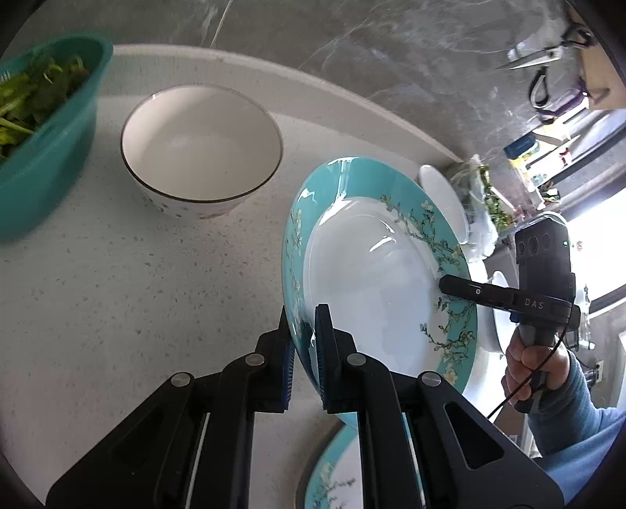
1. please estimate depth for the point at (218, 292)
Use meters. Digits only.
0.135
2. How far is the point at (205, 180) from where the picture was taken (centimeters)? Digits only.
15.4
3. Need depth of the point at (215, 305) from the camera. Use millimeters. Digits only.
131
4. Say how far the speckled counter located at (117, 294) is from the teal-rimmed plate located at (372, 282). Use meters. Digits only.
0.154
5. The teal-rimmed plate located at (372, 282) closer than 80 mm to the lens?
No
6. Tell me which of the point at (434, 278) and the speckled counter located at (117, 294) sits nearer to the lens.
speckled counter located at (117, 294)
